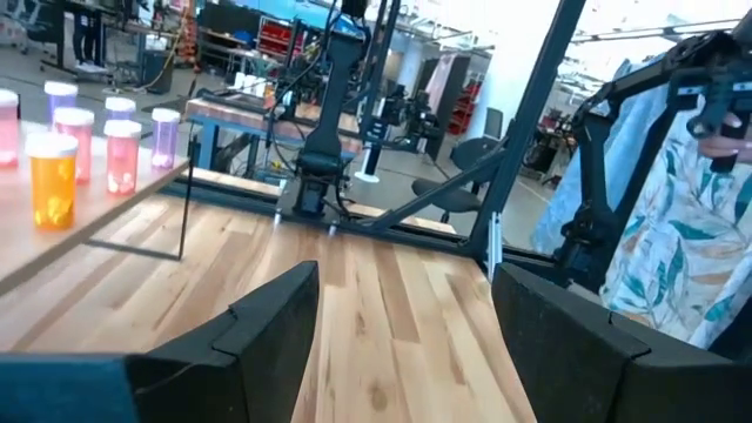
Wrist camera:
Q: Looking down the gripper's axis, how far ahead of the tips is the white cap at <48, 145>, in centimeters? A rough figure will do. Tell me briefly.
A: Around 15 centimetres to go.
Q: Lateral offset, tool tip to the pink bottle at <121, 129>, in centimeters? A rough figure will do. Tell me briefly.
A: From here, 24 centimetres left.
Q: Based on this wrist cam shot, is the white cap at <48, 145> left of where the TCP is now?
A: Yes
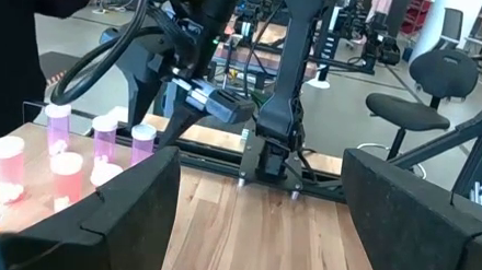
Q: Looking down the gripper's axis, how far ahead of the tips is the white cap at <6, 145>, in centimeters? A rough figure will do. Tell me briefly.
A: Around 20 centimetres to go.
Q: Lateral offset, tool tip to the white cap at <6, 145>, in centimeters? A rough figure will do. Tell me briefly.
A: From here, 23 centimetres left.
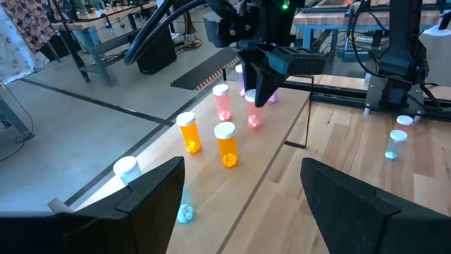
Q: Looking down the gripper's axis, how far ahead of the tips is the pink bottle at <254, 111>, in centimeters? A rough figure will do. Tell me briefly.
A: Around 26 centimetres to go.
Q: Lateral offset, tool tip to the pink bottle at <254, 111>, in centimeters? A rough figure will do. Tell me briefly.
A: From here, 3 centimetres right.
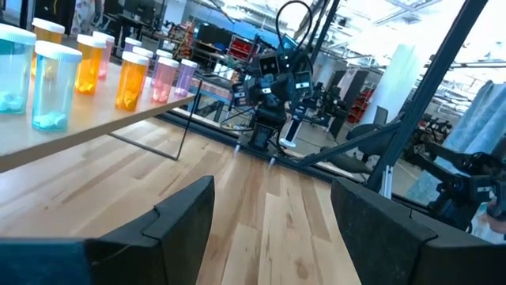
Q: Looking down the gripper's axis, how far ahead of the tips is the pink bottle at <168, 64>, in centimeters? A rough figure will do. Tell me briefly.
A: Around 28 centimetres to go.
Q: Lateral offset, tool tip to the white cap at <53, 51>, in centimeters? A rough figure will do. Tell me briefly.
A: From here, 15 centimetres left.
